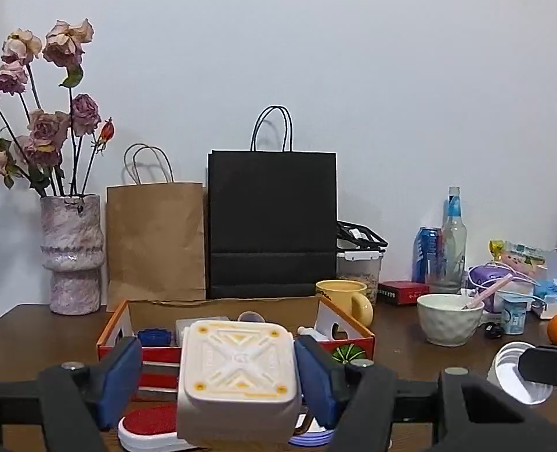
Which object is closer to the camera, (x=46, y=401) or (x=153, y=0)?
(x=46, y=401)

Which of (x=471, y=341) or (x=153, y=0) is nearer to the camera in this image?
(x=471, y=341)

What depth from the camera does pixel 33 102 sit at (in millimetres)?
824

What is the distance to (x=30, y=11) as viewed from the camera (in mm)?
808

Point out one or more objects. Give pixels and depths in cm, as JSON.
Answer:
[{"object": "black bag", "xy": [274, 223], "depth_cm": 84.5}, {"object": "brown paper bag", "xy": [158, 241], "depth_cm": 84.6}, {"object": "cream square box", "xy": [239, 374], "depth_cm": 13.6}, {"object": "cup", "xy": [514, 374], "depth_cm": 20.2}]

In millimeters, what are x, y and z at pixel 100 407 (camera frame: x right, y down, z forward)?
(-41, 43, 89)

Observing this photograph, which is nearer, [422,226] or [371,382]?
[371,382]

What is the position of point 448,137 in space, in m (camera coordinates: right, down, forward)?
(0.434, -0.223, 1.025)

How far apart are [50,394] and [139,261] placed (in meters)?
0.799

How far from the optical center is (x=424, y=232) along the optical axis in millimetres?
998

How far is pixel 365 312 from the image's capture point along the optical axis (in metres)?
0.707

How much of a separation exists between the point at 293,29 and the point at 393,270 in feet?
2.021

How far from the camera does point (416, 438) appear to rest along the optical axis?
385mm

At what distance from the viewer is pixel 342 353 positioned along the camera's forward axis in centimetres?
49.6

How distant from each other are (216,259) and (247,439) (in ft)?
2.315

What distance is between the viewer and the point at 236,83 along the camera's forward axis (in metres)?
0.917

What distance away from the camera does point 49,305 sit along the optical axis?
0.839 m

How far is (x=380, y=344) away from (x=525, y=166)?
0.761 metres
